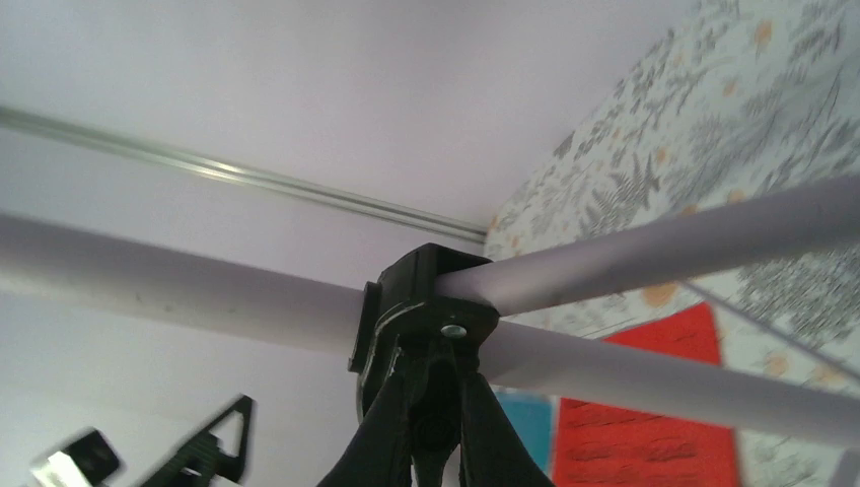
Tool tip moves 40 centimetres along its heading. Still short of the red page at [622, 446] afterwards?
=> No.
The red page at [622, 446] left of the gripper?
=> No.
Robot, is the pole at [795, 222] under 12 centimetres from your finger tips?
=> Yes.
